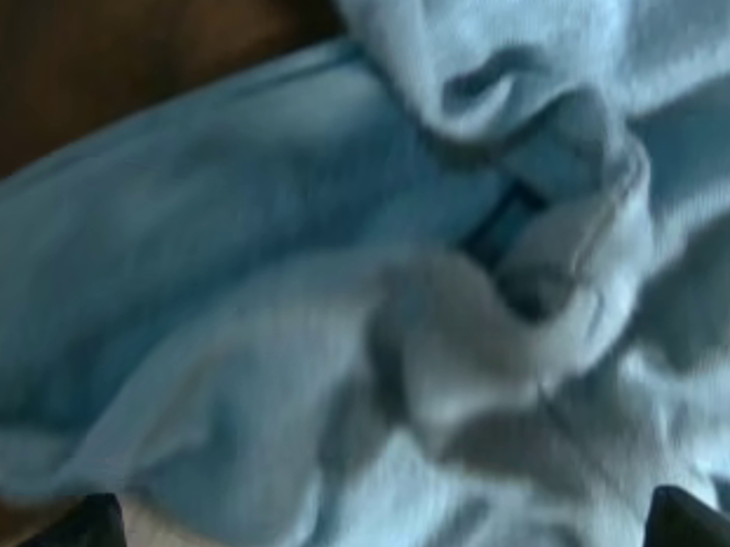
Question: distance from the spot at pixel (38, 83) to the spot at pixel (221, 534) in millimeters?
Answer: 66 millimeters.

Question: distance from camera to the spot at pixel (245, 167) in millimeters?
Answer: 106 millimeters.

Question: In this photo, does the spot at pixel (221, 534) lie less than 60 millimeters from the point the shot was taken from?
Answer: No.

Question: What depth does the camera see the spot at pixel (38, 83) at in millimeters?
Answer: 95 millimeters.

Question: Would the spot at pixel (646, 92) be more than 200 millimeters from the camera in this shot?
Answer: No.

Question: Compute the depth of the spot at pixel (409, 534) in camera coordinates. Measure in millimeters.
Answer: 122 millimeters.

